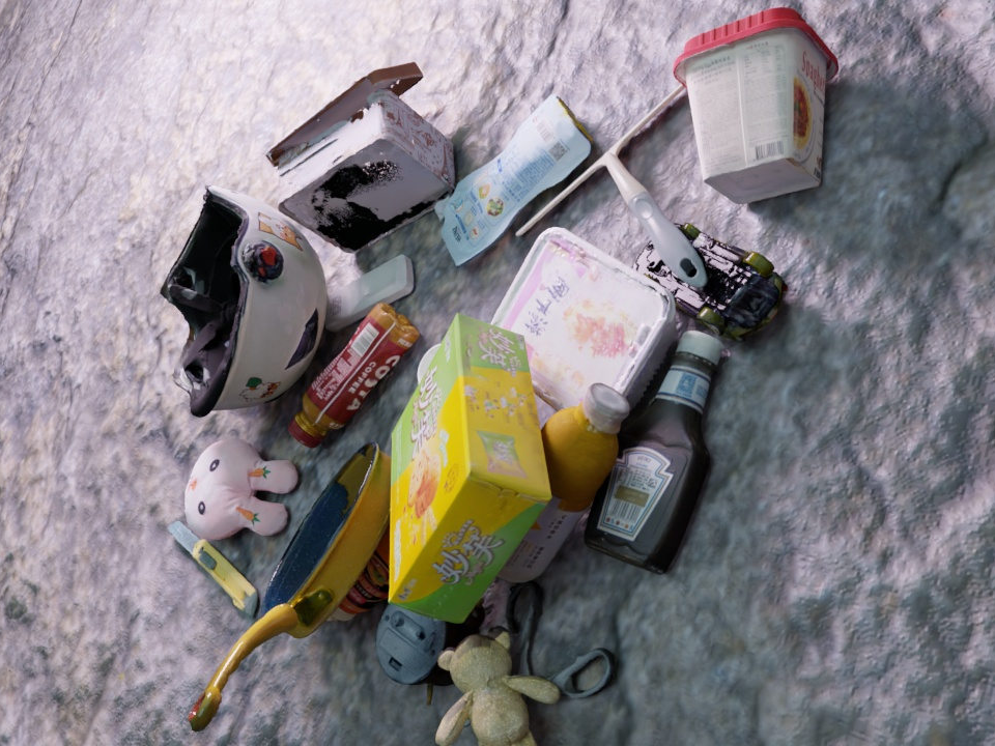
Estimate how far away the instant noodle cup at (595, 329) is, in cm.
84.3
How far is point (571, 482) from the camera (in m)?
0.742
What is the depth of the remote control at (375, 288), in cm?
109.3
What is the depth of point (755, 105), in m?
0.736
